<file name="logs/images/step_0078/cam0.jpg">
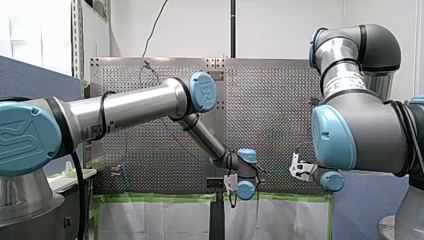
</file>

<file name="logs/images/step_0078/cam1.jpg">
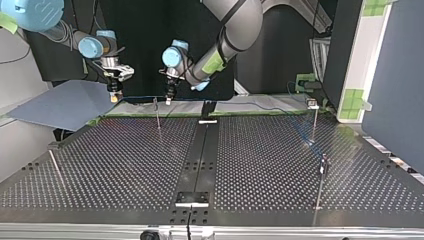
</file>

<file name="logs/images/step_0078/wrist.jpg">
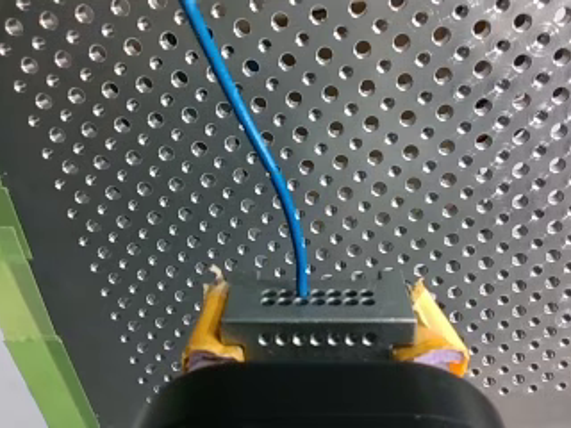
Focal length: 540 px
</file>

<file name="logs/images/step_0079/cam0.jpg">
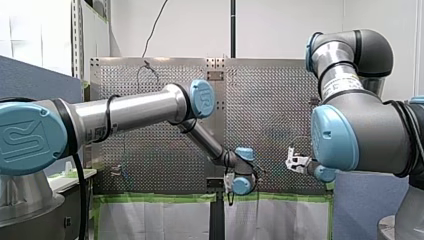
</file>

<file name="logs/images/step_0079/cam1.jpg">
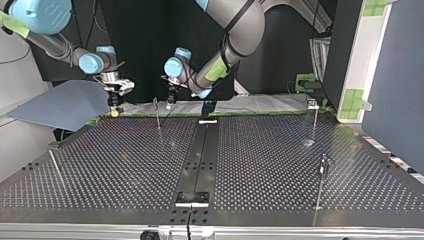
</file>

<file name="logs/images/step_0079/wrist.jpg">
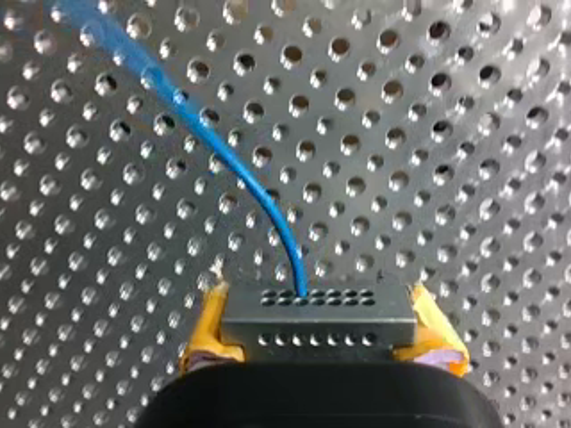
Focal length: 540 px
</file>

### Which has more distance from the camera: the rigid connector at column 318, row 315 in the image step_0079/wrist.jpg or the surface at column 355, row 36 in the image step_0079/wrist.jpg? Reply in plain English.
Depth comparison of the surface at column 355, row 36 in the image step_0079/wrist.jpg and the rigid connector at column 318, row 315 in the image step_0079/wrist.jpg: the farther is the surface at column 355, row 36 in the image step_0079/wrist.jpg.

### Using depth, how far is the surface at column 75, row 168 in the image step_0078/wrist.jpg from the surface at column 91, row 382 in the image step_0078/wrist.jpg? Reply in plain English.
The straight-line distance between the surface at column 75, row 168 in the image step_0078/wrist.jpg and the surface at column 91, row 382 in the image step_0078/wrist.jpg is 175 mm.

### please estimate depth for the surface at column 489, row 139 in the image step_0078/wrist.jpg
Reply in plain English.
As far as I can tell, the surface at column 489, row 139 in the image step_0078/wrist.jpg is 300 mm from the camera.

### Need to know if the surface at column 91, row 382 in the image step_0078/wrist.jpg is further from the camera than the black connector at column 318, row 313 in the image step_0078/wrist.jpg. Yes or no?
yes

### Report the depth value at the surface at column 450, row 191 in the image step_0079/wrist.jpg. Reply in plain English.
The surface at column 450, row 191 in the image step_0079/wrist.jpg sits 245 mm from the camera.

